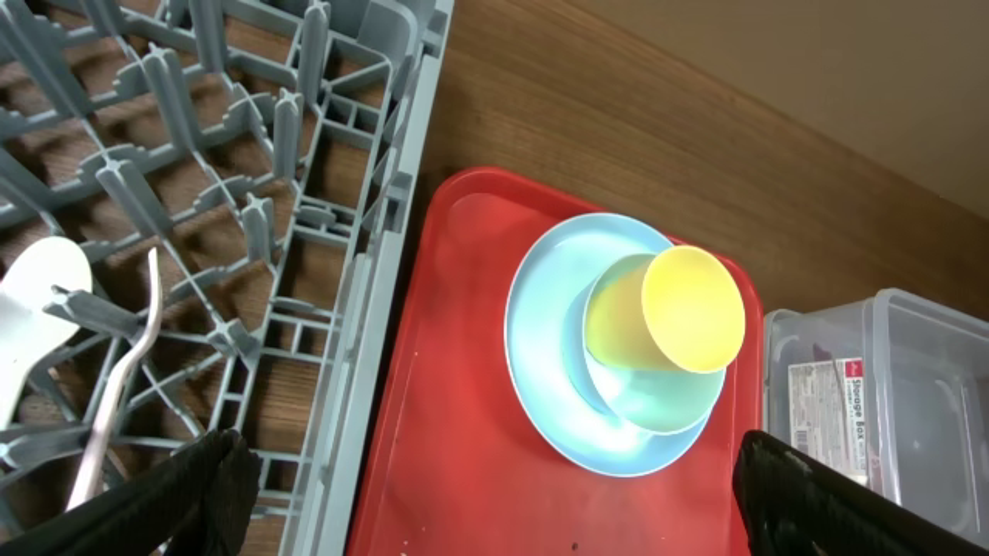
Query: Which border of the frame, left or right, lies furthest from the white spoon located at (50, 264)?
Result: Right.
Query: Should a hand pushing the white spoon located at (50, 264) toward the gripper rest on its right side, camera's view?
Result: No.
